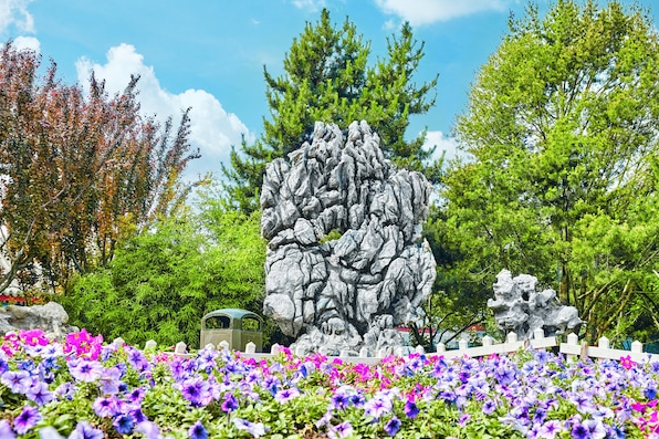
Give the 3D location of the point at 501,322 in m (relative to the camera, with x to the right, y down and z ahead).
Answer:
(3.29, 1.97, 12.31)

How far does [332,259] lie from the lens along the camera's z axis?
1415 cm

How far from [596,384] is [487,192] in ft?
44.1

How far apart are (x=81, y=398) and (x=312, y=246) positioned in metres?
10.7

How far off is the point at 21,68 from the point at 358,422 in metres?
15.7

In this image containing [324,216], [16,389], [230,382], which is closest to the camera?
[16,389]

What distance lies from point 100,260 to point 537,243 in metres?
12.2

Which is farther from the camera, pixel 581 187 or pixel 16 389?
pixel 581 187

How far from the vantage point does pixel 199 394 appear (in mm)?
3569

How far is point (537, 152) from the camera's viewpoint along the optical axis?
759 inches

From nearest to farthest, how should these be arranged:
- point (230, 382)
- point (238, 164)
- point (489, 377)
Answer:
1. point (230, 382)
2. point (489, 377)
3. point (238, 164)

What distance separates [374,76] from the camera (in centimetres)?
2173

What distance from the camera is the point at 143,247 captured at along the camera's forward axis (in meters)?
16.3

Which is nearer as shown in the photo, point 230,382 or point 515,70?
point 230,382

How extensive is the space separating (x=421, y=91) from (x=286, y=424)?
19.0 meters

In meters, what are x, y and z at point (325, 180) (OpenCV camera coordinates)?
(-0.09, -0.89, 14.80)

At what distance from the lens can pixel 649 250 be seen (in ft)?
52.3

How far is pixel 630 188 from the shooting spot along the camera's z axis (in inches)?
704

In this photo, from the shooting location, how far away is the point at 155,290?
1542 centimetres

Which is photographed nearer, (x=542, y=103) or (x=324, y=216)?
(x=324, y=216)

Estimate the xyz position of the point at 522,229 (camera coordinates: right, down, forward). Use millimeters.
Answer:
(5025, 259, 16764)

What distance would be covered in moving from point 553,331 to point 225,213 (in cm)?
1089

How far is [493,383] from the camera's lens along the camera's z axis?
5019 mm
